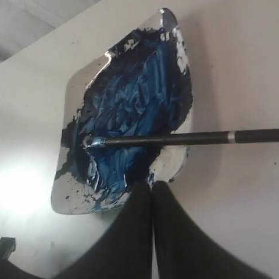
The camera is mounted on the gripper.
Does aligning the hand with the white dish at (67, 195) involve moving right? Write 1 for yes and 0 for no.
0
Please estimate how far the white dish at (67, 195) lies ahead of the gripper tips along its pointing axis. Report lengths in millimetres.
220 mm
